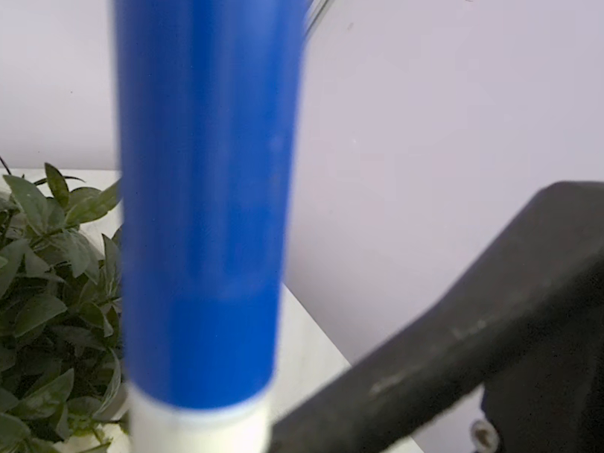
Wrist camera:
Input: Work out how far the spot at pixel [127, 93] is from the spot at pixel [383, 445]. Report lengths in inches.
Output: 2.0 in
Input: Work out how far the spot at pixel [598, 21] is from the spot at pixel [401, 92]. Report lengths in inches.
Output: 7.7 in
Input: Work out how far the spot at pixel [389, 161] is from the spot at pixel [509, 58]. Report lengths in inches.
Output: 6.3 in
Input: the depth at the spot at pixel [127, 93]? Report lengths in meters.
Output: 0.038 m
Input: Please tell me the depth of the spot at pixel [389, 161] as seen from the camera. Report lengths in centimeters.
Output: 68.6 cm
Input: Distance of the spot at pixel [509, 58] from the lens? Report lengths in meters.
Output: 0.622 m
